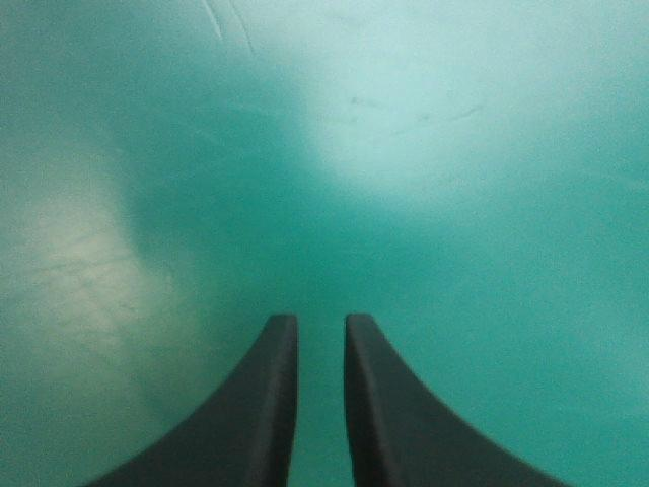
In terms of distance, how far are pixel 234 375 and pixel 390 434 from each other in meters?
0.030

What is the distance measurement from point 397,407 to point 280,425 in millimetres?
21

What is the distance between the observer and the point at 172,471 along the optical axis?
0.199 feet

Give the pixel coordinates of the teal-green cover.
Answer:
(426, 153)

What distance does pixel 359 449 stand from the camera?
0.096 m

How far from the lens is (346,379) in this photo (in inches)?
4.41

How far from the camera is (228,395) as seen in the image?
3.22 inches

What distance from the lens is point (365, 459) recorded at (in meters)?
0.087

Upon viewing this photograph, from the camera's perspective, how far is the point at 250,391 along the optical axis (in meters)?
0.083

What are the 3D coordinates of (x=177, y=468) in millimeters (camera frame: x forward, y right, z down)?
(62, -17, 30)

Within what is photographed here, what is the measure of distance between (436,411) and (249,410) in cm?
2.9

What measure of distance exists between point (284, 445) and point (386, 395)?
25 millimetres

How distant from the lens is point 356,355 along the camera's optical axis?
0.096 meters

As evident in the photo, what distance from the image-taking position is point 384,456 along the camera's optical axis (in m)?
0.066

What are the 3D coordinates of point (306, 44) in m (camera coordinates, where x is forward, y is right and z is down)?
(0.124, -0.003, -0.043)
